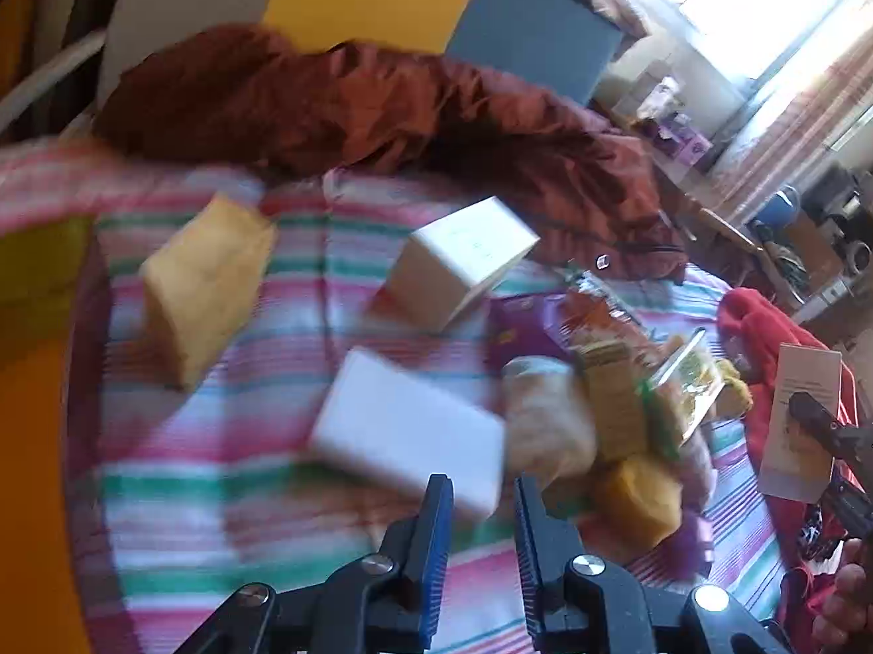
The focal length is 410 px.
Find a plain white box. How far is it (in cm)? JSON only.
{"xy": [392, 428], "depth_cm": 19.2}
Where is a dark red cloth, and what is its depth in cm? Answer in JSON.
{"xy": [229, 96], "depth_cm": 18.0}
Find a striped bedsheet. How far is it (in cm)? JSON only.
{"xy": [207, 496], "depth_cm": 15.0}
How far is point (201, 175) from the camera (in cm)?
22.3
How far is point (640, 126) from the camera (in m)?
1.006
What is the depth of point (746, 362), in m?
0.465
